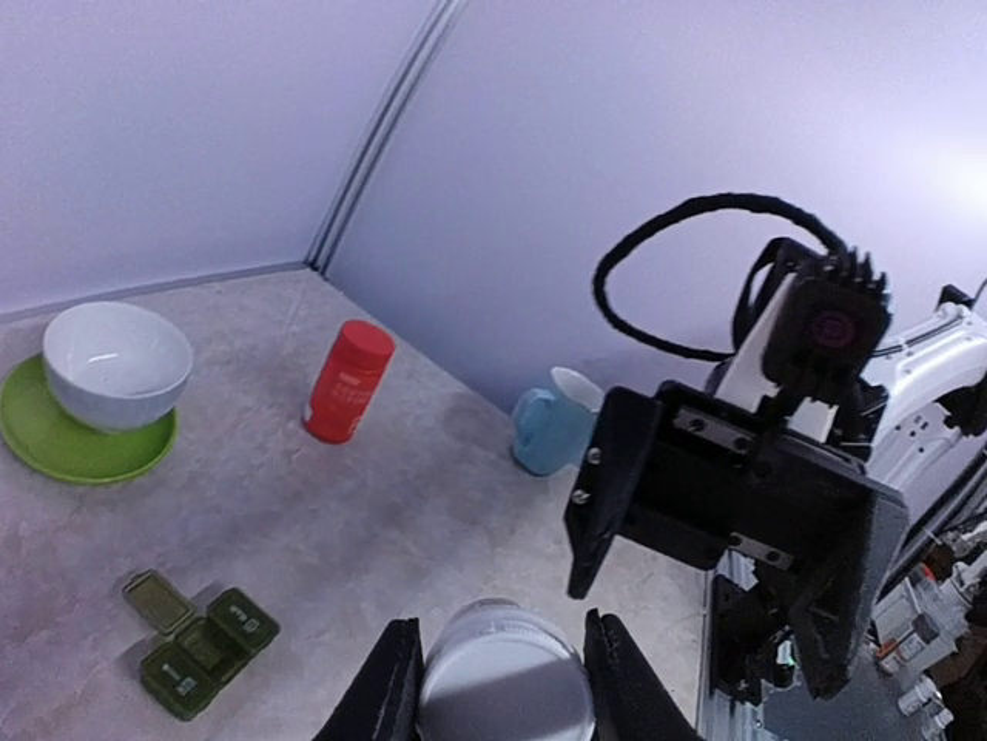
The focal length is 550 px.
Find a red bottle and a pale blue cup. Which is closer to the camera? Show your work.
Red bottle: pixel (361, 351), depth ~ 44.8 cm
Pale blue cup: pixel (557, 416), depth ~ 58.4 cm
Compare the depths: 44.8 < 58.4
Closer: red bottle
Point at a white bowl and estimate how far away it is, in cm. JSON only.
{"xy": [117, 362], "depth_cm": 36.7}
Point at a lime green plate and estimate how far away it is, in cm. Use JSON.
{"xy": [42, 436], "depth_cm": 29.6}
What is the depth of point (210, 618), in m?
0.265
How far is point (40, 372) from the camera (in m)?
0.328
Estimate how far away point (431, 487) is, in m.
0.517
